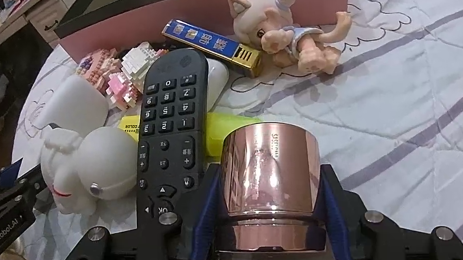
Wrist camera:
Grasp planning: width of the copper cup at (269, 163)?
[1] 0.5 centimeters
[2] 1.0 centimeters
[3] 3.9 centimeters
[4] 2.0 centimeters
3
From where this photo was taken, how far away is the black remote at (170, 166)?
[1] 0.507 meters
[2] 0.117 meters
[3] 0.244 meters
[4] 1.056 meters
2
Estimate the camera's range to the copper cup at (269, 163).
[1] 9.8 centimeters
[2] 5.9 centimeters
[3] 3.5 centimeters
1
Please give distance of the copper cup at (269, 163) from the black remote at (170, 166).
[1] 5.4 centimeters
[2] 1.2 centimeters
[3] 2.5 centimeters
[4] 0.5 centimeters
1
